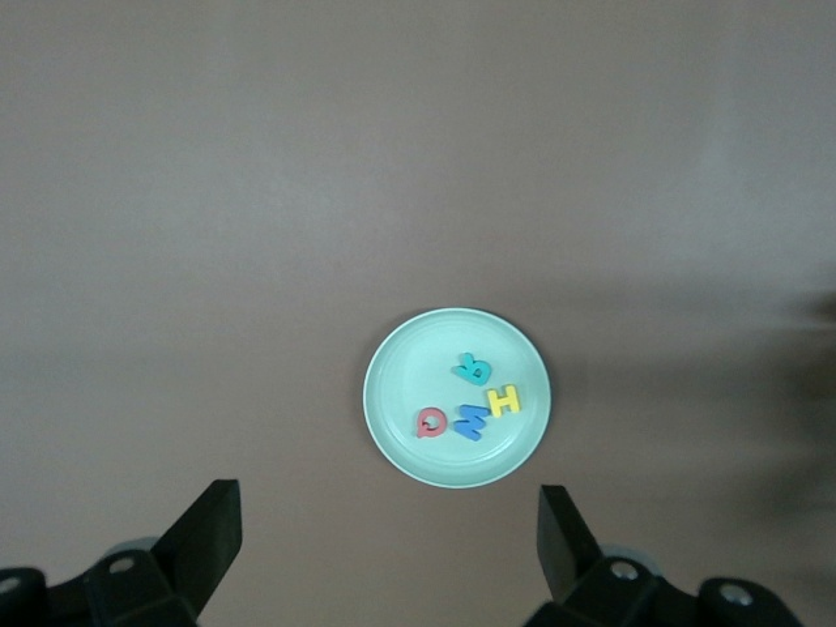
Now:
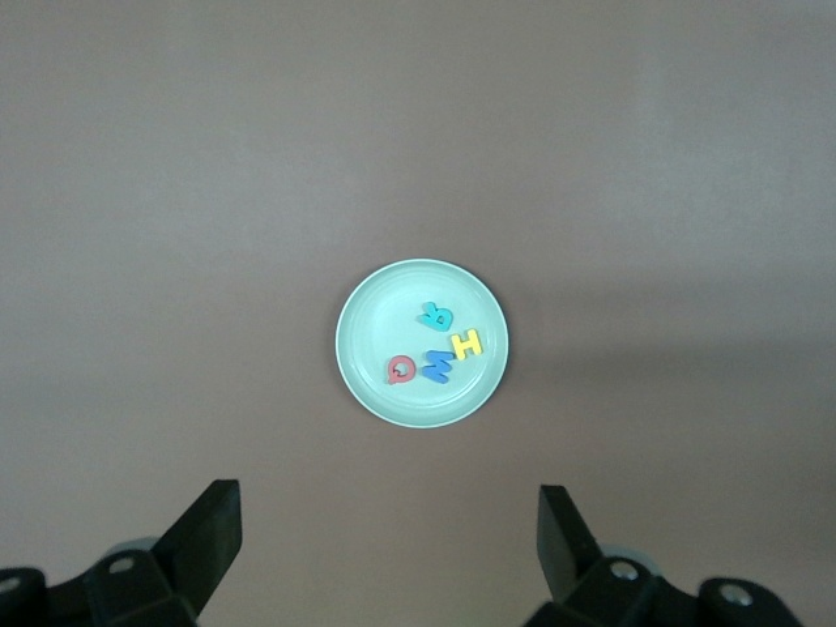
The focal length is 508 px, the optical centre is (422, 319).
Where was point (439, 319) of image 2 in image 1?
[476, 372]
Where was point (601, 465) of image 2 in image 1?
[640, 539]
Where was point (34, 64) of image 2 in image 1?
[68, 79]
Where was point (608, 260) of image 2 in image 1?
[663, 320]
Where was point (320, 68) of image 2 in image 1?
[367, 97]
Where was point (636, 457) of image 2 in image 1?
[679, 533]
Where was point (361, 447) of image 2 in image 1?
[382, 500]
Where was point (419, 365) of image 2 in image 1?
[451, 419]
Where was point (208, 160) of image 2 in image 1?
[241, 187]
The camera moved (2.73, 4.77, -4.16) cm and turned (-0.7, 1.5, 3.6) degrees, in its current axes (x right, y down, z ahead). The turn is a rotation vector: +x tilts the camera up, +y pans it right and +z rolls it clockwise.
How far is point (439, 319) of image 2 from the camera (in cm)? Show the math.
Match in image 1: (476, 372)
Lens distortion: small
Corrected for the turn = (476, 372) rotated by (0.7, -1.5, -3.6) degrees = (466, 363)
Disparity in y = 363 - 319 = 44 px
Pixels from centre = 363 - 319 = 44 px
Depth = (focal length * move down - pixels from centre * move ahead) / disparity = (508 * 4.77 - 44 * (-4.16)) / 44 = (2423.16 - (-183.04)) / 44 = 2606.2 / 44 = 59.2 cm
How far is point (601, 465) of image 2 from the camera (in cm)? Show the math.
Match in image 1: (640, 539)
Lens distortion: small
Corrected for the turn = (640, 539) rotated by (0.7, -1.5, -3.6) degrees = (636, 516)
Disparity in y = 516 - 465 = 51 px
Pixels from centre = 516 - 319 = 197 px
Depth = (focal length * move down - pixels from centre * move ahead) / disparity = (508 * 4.77 - 197 * (-4.16)) / 51 = (2423.16 - (-819.52)) / 51 = 3242.68 / 51 = 63.6 cm
